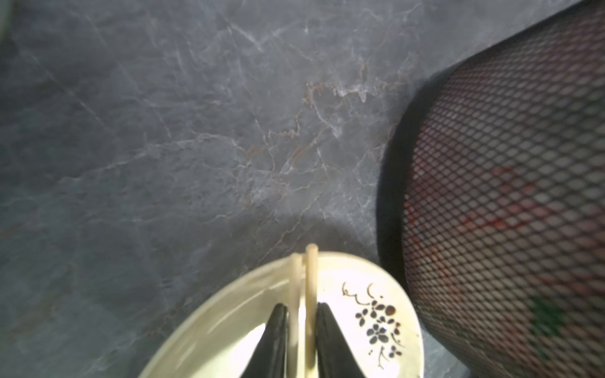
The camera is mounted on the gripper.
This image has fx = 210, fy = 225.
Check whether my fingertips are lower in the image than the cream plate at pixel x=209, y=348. no
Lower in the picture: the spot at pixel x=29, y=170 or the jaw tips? the jaw tips
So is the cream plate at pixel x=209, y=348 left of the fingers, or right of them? left
